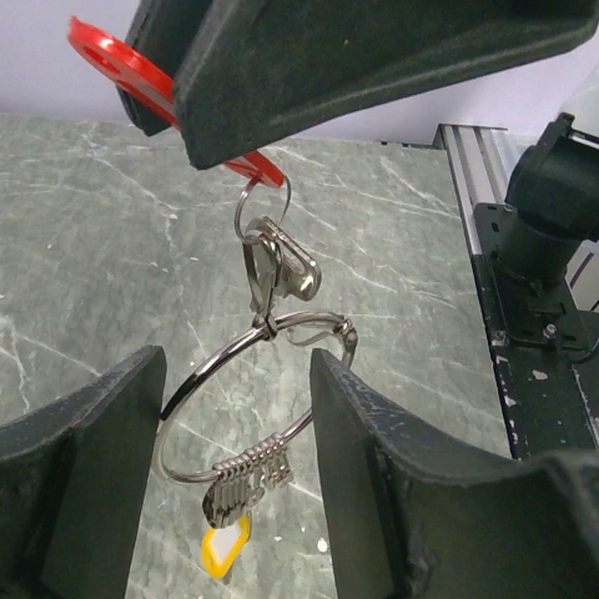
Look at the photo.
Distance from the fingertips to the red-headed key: 9.6 centimetres.
